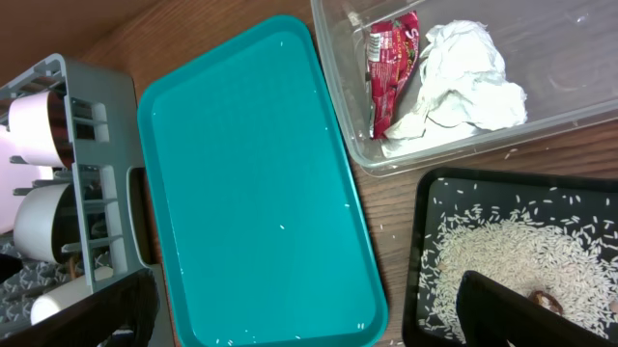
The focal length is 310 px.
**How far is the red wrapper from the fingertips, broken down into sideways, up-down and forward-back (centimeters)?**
right by 9.1 cm / up by 6.6 cm / forward by 29.2 cm

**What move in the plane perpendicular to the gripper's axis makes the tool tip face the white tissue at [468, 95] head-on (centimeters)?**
right by 15.2 cm / up by 1.5 cm

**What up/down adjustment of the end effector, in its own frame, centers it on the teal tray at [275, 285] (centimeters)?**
down by 22.5 cm

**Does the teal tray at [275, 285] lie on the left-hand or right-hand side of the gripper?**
left

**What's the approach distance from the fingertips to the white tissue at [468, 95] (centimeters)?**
22.7 cm

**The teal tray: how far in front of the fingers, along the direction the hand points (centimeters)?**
22.9 cm

